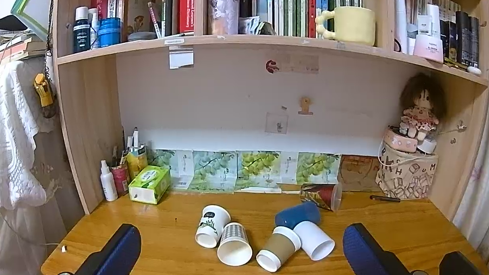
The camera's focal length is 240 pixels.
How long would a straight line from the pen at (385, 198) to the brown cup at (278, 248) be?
0.464 meters
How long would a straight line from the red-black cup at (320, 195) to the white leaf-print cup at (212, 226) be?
0.315 meters
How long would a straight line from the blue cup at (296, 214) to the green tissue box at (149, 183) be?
0.428 meters
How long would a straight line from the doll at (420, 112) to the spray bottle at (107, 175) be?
1.016 meters
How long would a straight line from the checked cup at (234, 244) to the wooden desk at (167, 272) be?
0.157 meters
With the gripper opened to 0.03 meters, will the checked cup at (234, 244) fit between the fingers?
no
